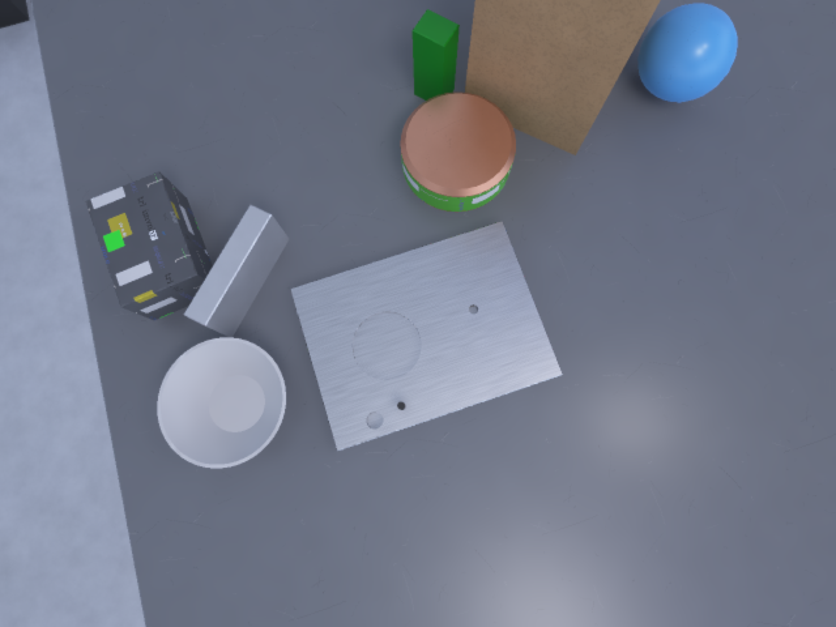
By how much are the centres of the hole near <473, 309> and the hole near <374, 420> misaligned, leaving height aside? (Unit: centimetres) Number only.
11
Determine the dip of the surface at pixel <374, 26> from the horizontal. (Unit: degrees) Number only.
0
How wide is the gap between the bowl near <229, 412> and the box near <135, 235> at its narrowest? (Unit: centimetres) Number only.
4
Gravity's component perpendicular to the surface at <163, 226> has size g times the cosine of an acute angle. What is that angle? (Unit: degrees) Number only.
0
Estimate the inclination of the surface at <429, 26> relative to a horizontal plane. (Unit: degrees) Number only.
0
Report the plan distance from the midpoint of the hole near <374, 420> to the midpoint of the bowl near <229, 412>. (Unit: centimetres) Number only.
10
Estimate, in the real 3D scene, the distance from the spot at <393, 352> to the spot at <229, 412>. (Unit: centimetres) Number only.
12
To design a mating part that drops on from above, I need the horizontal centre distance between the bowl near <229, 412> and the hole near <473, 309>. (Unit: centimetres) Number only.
18
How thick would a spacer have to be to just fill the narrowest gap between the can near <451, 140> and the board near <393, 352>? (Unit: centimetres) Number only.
2
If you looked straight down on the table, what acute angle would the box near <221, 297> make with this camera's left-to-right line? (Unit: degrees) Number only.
63
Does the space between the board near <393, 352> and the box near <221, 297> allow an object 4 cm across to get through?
no
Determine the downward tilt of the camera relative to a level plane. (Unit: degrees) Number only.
78
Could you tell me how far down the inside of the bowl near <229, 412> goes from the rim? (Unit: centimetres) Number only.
3
